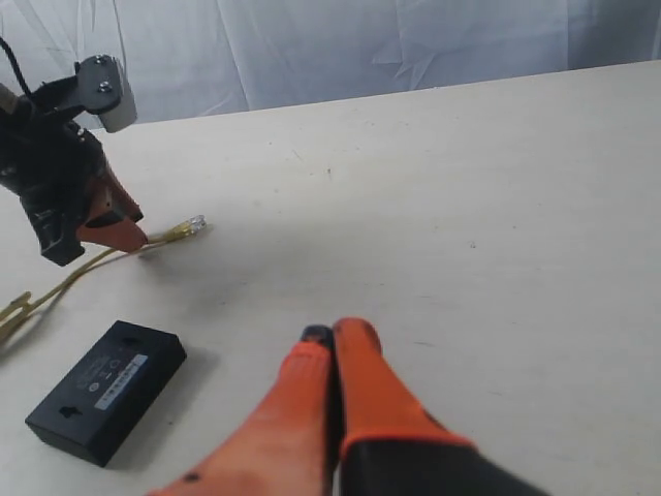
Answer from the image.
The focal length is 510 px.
Q: Please compare the surface at (414, 392) and the surface at (174, 271) and say which is nearer to the camera.
[a] the surface at (174, 271) [b] the surface at (414, 392)
A: b
Q: What's the range from the camera to the surface at (30, 133)?
[a] 16.8 cm [b] 4.2 cm [c] 33.5 cm [d] 8.4 cm
A: c
Q: What's the distance to the surface at (262, 396) from the camera position?
[a] 15.9 cm [b] 7.8 cm [c] 3.8 cm [d] 32.4 cm
A: d
